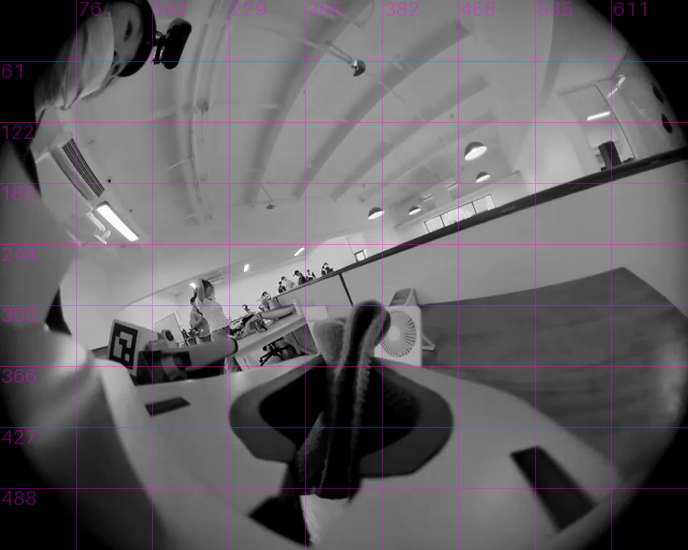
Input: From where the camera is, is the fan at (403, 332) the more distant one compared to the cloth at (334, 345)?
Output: yes
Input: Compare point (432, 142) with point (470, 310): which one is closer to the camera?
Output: point (470, 310)
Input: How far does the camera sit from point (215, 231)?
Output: 3.4 meters
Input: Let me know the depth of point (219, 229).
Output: 3.4 meters
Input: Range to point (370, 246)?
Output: 5.8 meters
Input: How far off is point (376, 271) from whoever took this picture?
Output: 0.8 meters
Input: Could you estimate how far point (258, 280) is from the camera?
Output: 5.0 meters
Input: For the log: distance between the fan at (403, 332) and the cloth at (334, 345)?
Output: 0.3 meters
